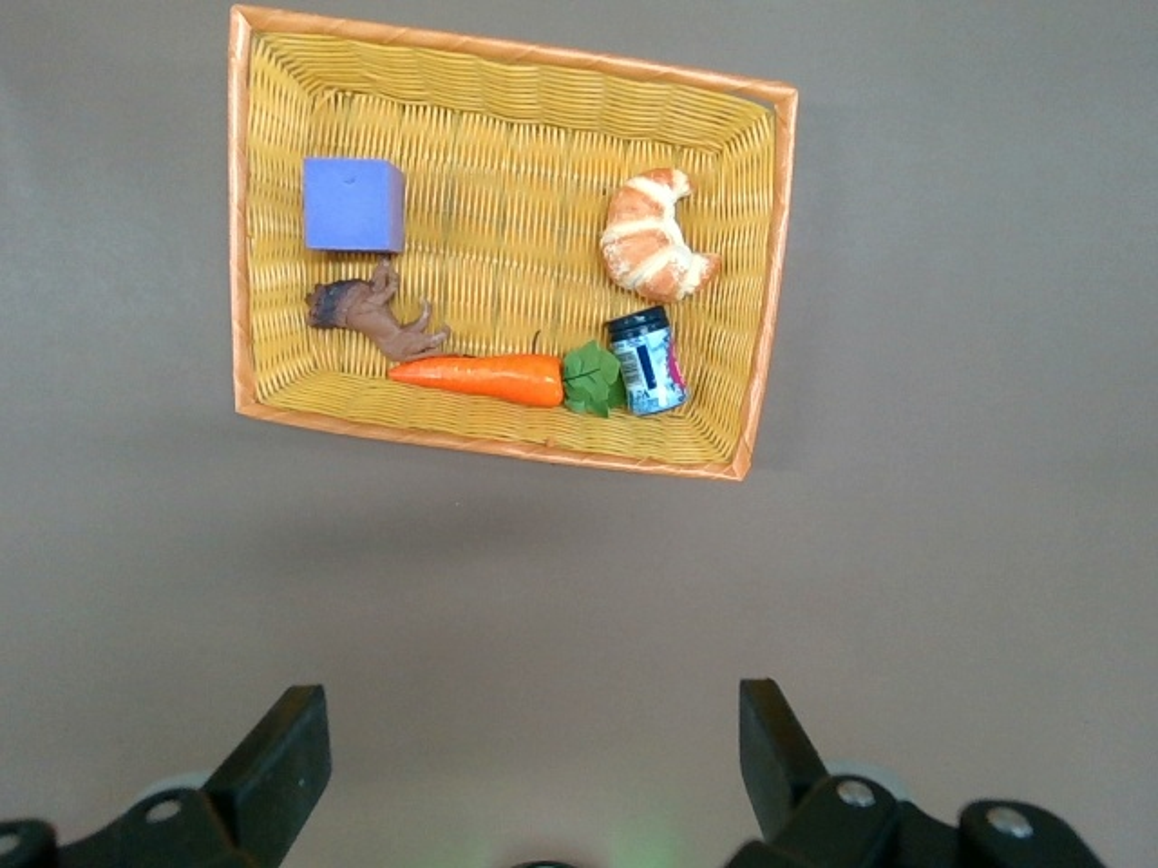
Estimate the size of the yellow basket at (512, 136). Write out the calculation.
Real span ≈ 39.3 cm
Opposite edges: (231, 212), (779, 284)
Apparent span = √((779 - 231)² + (284 - 212)²) = 553 px
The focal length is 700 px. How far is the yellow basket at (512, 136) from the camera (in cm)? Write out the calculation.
Distance from the camera = focal length · real span / apparent span = 700 · 39.3 / 553 = 49.7 cm
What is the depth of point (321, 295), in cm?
54.2
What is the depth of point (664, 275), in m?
0.524
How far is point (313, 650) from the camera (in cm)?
61.6
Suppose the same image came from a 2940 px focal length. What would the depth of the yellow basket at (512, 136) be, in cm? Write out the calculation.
Distance from the camera = focal length · real span / apparent span = 2940 · 39.3 / 553 = 208.9 cm
